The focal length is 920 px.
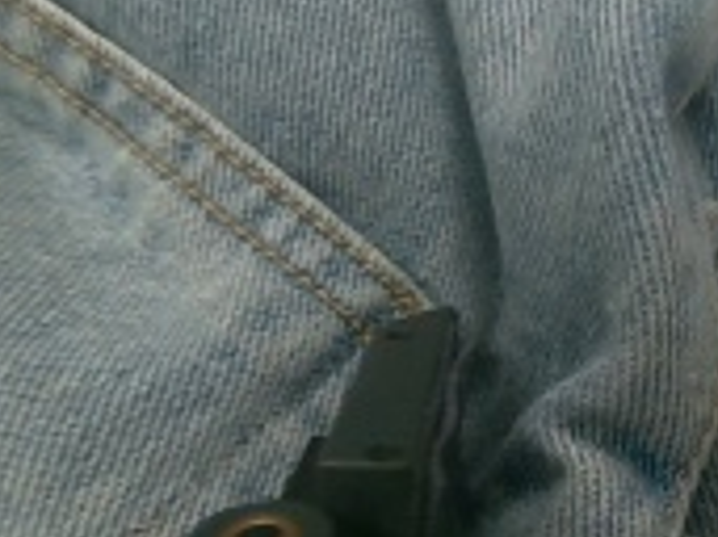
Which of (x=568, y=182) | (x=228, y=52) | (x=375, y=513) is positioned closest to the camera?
(x=375, y=513)

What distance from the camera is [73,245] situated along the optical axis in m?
0.108

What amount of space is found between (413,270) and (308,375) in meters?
0.018

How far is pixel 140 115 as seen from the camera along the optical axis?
11.0cm

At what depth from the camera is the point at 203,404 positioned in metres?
0.100

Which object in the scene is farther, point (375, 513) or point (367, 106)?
point (367, 106)

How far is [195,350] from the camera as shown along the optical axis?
10.1 centimetres

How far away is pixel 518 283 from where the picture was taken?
97mm

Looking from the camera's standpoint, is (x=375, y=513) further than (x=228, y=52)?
No

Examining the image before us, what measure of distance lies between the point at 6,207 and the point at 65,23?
0.022 m

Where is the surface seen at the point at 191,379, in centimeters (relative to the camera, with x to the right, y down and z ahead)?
(-1.7, 1.2, 10.0)

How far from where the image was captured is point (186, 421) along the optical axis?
99mm

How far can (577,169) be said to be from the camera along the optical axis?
90mm

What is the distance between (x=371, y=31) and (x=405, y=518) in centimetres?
6.4

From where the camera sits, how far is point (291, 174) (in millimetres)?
108

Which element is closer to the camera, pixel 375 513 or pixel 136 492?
pixel 375 513

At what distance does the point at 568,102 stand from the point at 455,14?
0.021 m

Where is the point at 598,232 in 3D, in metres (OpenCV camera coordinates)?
(0.024, -0.004, 0.088)

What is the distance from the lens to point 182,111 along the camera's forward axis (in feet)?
0.354

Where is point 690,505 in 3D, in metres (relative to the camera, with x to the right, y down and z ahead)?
(0.031, 0.022, 0.081)

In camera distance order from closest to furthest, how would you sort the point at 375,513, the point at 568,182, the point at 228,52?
the point at 375,513
the point at 568,182
the point at 228,52

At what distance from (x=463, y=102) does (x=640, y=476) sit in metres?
0.053

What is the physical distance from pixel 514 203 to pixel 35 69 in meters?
0.058
